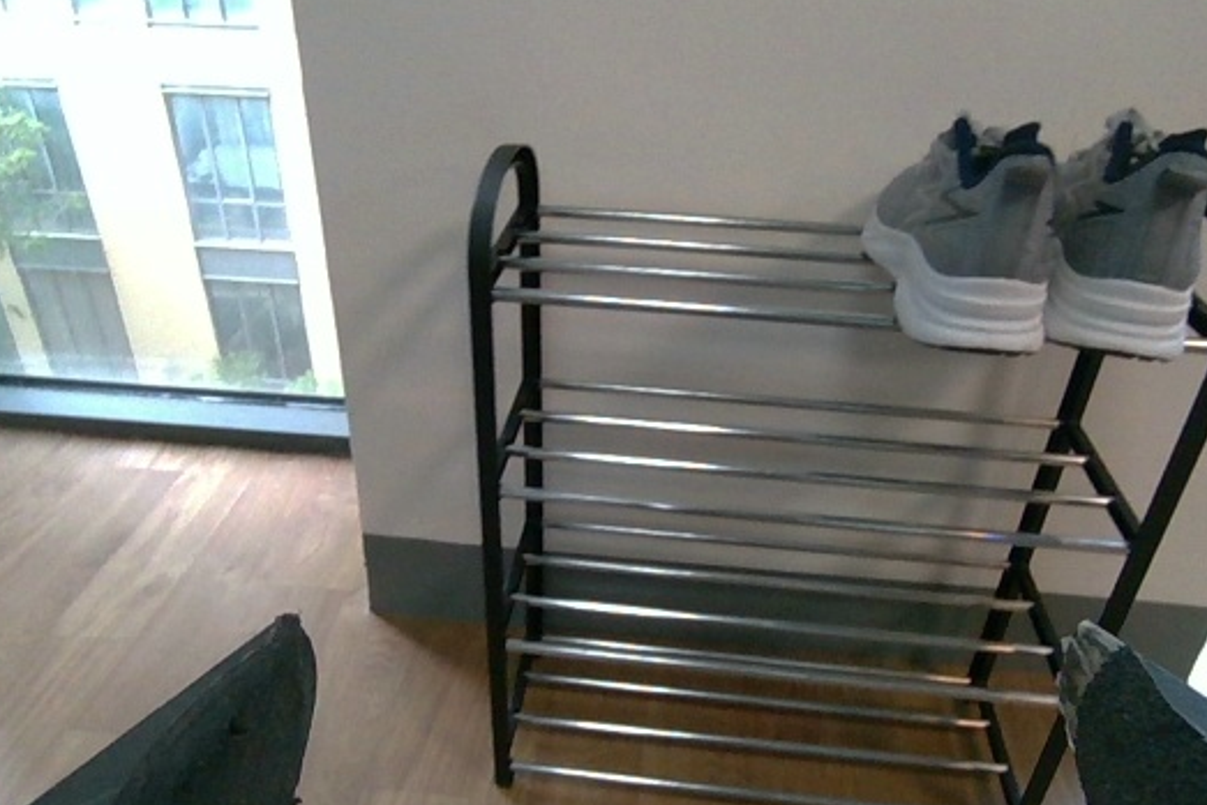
the shoe near x=958, y=224_width: 115 millimeters.
